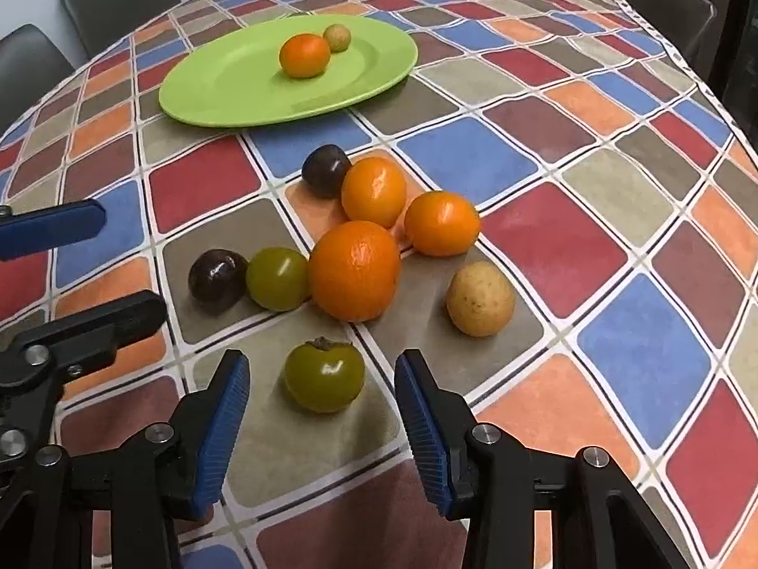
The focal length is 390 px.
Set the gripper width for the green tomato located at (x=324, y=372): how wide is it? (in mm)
28 millimetres.
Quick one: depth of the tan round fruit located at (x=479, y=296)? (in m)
0.137 metres.
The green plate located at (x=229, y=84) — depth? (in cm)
30.9 centimetres.
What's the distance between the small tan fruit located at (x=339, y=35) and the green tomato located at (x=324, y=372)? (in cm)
29.7 centimetres.
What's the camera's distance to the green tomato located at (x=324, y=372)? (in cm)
12.8 centimetres.
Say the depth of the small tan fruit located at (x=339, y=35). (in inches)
12.2 inches.
